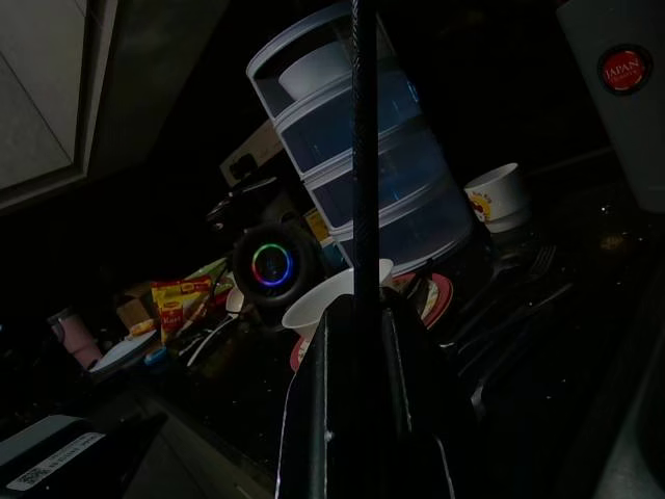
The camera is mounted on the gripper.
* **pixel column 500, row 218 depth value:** 62.1 centimetres
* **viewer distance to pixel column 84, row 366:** 130.2 centimetres
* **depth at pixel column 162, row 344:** 109.8 centimetres
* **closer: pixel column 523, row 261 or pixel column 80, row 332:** Pixel column 523, row 261
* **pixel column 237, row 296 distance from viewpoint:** 96.0 centimetres
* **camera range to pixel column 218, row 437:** 50.6 centimetres
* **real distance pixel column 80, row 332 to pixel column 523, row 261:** 133.9 centimetres
